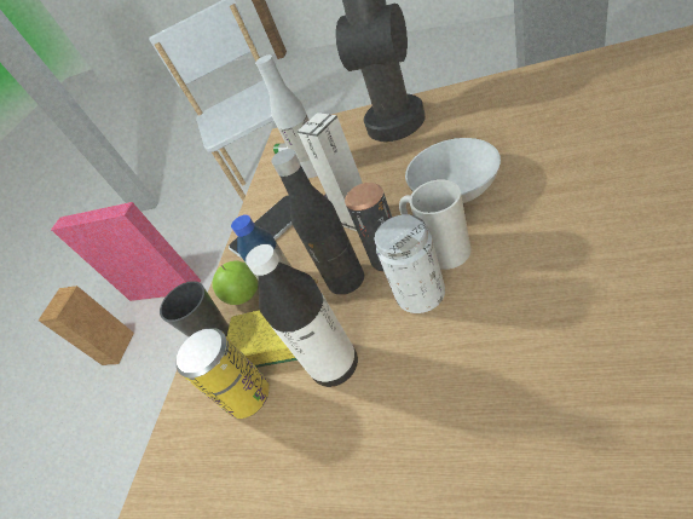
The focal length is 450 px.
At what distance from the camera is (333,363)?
53.9cm

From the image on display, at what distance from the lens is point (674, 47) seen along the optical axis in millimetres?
806

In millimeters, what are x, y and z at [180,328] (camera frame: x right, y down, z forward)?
(-231, 96, 626)

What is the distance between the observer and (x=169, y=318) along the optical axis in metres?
0.64

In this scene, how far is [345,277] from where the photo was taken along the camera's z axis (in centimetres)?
64.6

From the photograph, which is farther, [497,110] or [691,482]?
[497,110]

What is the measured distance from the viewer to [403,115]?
88.2 centimetres

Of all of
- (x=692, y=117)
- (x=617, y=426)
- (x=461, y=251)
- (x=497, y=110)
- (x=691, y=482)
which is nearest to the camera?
(x=691, y=482)

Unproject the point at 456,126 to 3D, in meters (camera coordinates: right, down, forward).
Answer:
(0.209, -0.252, 0.862)

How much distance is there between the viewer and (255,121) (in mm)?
2024

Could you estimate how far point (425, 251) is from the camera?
530 mm

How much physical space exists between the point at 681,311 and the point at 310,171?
0.64 meters

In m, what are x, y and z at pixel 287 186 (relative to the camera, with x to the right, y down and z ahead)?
(-0.072, -0.088, 0.548)

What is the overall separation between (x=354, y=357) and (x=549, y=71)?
69.1 centimetres

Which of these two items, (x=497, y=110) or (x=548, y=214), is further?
(x=497, y=110)

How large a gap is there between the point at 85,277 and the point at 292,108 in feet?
7.21

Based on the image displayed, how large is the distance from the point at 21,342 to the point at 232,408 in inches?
91.09

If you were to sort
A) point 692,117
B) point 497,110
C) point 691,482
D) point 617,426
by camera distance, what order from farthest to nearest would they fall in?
1. point 497,110
2. point 692,117
3. point 617,426
4. point 691,482

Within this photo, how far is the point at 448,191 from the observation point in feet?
2.00

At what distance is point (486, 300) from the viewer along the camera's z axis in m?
0.58

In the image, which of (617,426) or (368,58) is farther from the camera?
(368,58)

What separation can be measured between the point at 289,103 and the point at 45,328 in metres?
2.17

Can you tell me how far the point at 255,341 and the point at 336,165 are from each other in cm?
28.0
